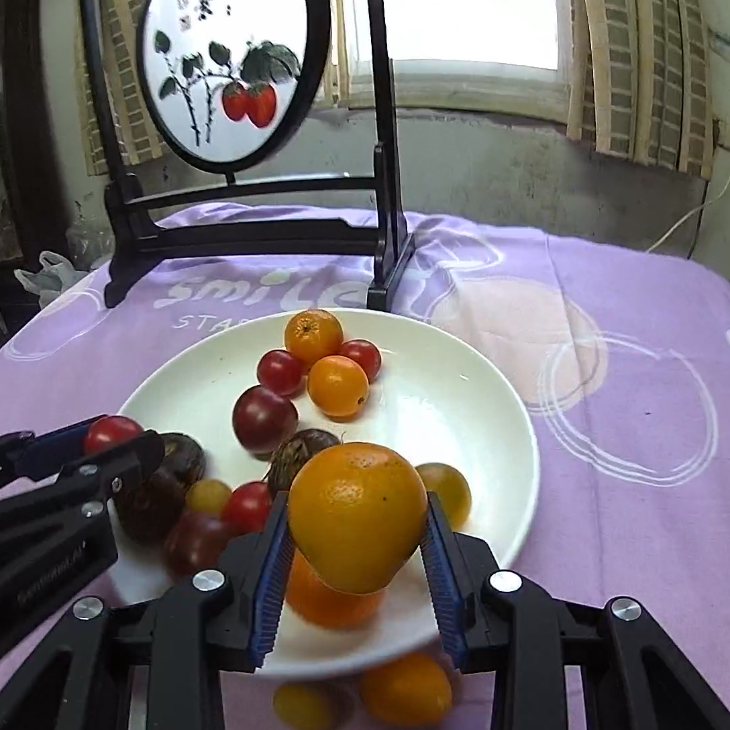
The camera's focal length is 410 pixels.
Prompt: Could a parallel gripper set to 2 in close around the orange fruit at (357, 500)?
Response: yes

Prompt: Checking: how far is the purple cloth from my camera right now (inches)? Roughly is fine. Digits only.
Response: 8

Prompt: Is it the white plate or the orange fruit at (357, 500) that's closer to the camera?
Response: orange fruit

